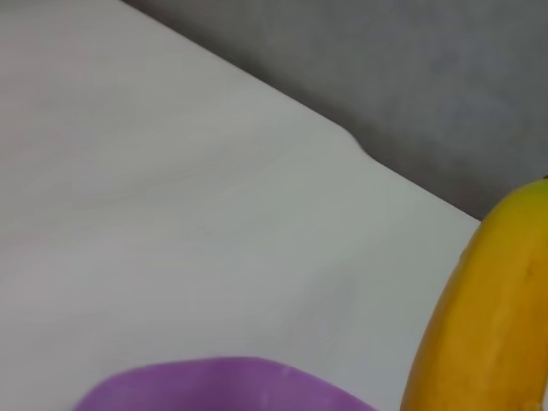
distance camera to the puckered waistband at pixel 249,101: no puckered waistband in this image
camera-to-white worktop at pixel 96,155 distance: 60cm
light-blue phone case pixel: not found
